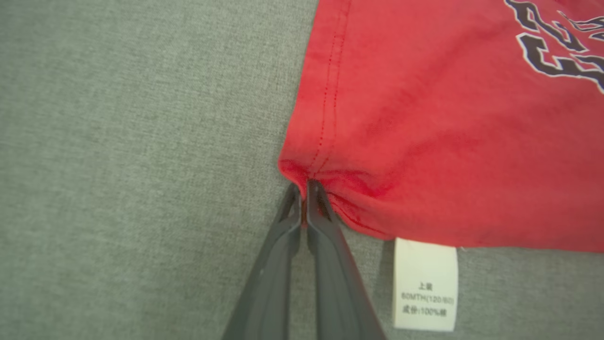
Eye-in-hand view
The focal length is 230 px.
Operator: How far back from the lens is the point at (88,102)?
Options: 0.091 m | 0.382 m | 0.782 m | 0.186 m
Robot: 0.091 m
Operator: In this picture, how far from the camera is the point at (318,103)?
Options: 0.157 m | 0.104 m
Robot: 0.104 m
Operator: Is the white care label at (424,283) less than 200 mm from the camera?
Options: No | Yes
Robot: Yes
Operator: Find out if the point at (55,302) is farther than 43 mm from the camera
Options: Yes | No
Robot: Yes
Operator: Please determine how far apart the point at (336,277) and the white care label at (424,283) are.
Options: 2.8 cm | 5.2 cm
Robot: 5.2 cm
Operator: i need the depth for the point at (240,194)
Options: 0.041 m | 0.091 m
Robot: 0.091 m
